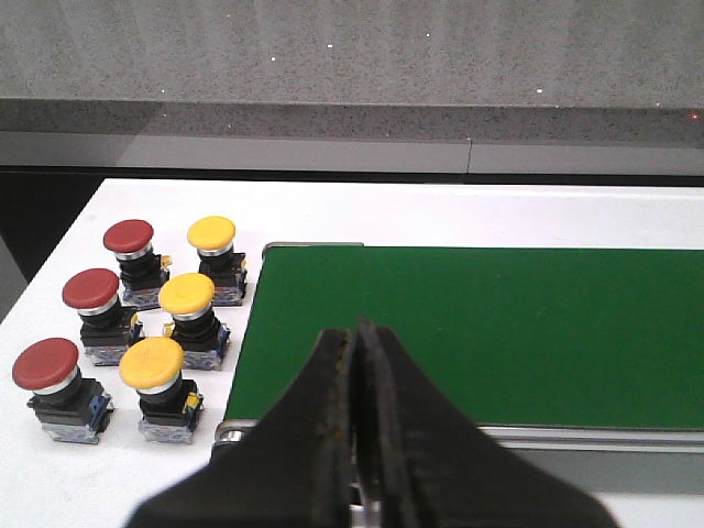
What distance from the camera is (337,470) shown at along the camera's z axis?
0.226ft

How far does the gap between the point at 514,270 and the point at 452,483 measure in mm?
352

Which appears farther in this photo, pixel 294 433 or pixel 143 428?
pixel 143 428

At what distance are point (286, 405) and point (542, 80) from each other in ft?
1.87

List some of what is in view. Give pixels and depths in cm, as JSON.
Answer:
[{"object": "crowded buttons", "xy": [186, 295], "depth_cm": 37.9}]

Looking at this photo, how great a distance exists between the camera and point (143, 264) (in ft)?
1.44

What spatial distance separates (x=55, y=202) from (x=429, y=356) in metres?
0.55

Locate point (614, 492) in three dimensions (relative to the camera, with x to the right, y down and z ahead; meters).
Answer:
(0.164, 0.159, 0.342)

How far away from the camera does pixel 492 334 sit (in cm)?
35.0

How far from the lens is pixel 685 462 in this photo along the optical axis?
1.051 ft

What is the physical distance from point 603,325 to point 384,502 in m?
0.32

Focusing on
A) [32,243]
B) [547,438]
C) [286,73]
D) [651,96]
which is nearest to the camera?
[547,438]

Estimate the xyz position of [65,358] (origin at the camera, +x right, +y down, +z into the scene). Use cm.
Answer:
(-17.9, 7.4, 33.8)

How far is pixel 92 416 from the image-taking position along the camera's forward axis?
367mm

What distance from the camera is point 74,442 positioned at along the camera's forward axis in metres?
0.38

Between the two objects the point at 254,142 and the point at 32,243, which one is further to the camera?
the point at 32,243

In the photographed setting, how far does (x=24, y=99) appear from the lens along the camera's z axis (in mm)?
570

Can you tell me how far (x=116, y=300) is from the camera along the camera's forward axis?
0.40m
